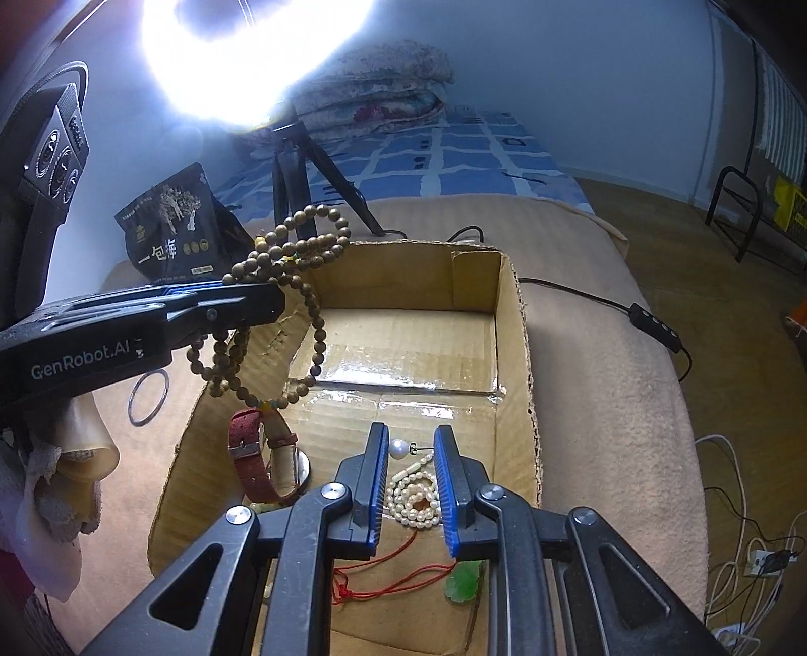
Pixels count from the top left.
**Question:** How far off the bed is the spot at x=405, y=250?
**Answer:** about 6.2 centimeters

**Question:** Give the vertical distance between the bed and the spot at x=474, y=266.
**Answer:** about 5.2 centimeters

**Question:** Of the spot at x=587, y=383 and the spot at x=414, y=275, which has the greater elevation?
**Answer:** the spot at x=414, y=275

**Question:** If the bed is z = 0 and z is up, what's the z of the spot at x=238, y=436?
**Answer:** about 6.3 centimeters

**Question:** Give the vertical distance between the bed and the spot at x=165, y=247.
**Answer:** about 6.7 centimeters

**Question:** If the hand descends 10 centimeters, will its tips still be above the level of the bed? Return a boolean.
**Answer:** false

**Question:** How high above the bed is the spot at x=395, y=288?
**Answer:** about 2.8 centimeters

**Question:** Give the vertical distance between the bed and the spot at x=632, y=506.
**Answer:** about 0.0 centimeters

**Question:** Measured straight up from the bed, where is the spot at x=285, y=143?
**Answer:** about 15.0 centimeters

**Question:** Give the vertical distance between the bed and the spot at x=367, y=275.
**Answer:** about 4.0 centimeters

